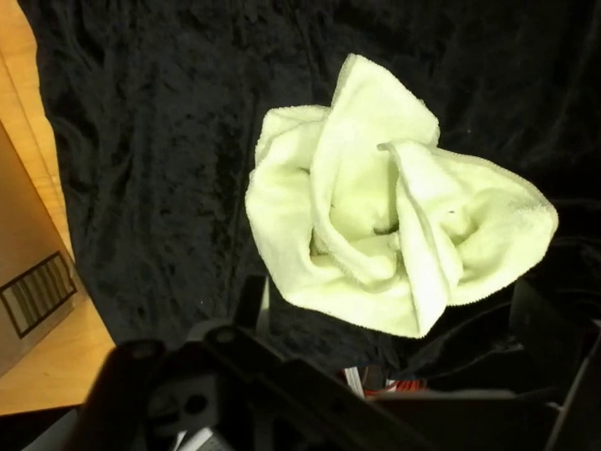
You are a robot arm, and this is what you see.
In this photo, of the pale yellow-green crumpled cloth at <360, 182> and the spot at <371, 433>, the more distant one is the pale yellow-green crumpled cloth at <360, 182>.
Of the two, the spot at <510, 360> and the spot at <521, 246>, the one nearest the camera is the spot at <521, 246>.
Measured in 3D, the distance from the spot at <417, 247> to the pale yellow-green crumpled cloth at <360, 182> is 56 mm.
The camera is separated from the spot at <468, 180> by 308 mm.
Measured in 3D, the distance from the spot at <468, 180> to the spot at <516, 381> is 186 mm.
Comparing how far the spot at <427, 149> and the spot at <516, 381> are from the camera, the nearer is the spot at <427, 149>.
